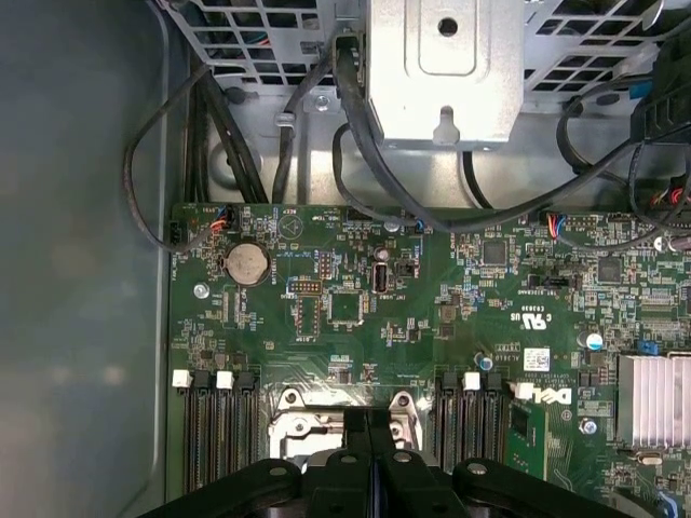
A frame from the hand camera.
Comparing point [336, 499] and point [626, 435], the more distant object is point [626, 435].
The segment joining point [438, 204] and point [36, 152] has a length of 17.5 cm.
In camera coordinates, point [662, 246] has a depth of 21.3 cm.
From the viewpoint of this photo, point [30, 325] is 12.1 cm away.
